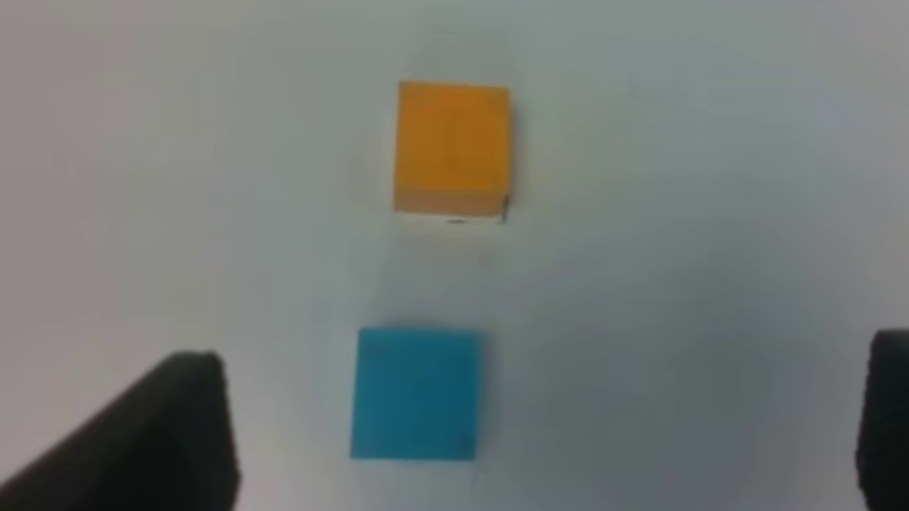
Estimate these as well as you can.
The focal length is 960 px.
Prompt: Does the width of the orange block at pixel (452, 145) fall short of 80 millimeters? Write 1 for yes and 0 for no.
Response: 1

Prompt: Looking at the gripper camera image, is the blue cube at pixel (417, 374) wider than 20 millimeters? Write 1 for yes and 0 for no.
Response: 1

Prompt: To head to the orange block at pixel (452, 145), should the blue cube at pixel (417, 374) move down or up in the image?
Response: Up

